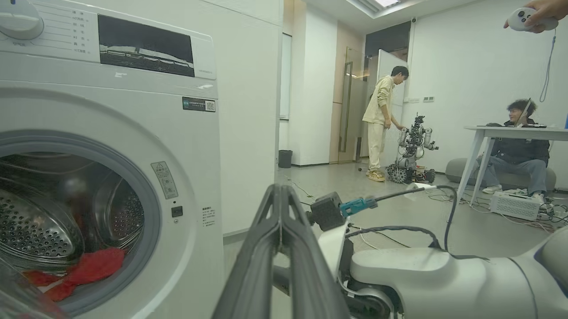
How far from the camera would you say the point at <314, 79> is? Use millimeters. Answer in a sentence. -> Relative to the camera, the point at <314, 79> sits at a depth of 3492 mm.
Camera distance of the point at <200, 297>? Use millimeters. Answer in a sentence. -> The depth of the point at <200, 297> is 459 mm.
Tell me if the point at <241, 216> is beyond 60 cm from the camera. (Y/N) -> Y
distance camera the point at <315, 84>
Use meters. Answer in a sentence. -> From the lens, the point at <315, 84> is about 3.515 m away.
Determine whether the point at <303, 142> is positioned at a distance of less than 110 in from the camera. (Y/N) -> N
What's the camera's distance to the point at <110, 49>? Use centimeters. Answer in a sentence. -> The point at <110, 49> lies at roughly 32.0 cm from the camera.
